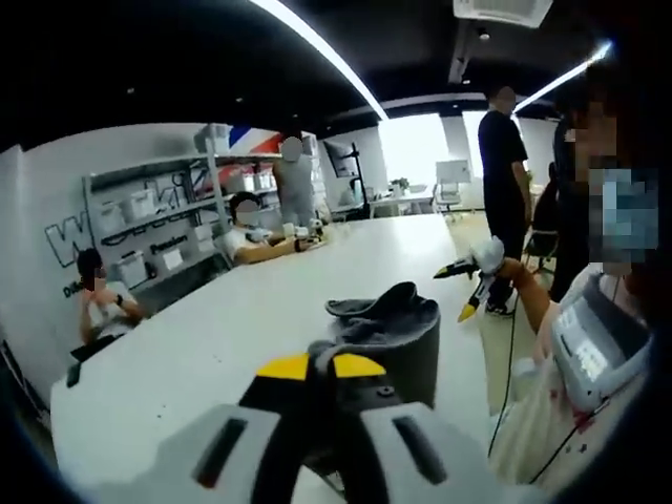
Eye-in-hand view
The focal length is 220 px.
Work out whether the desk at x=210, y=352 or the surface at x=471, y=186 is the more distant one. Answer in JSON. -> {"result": "surface at x=471, y=186"}
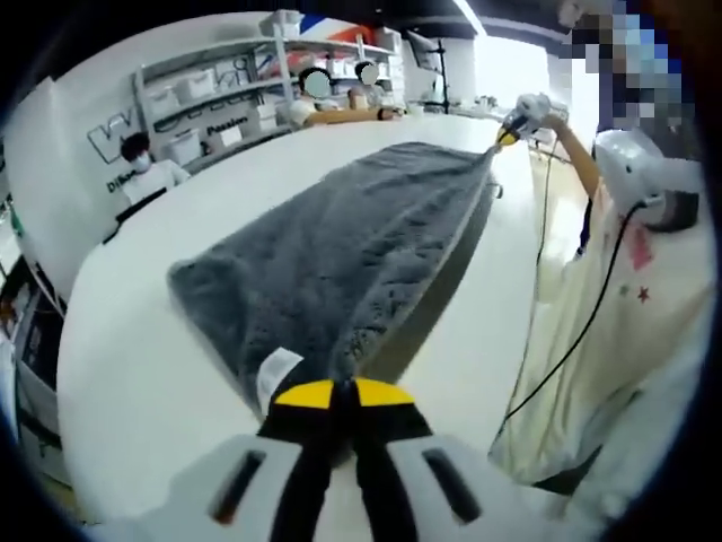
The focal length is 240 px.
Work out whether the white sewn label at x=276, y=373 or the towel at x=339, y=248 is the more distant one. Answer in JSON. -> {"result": "towel"}
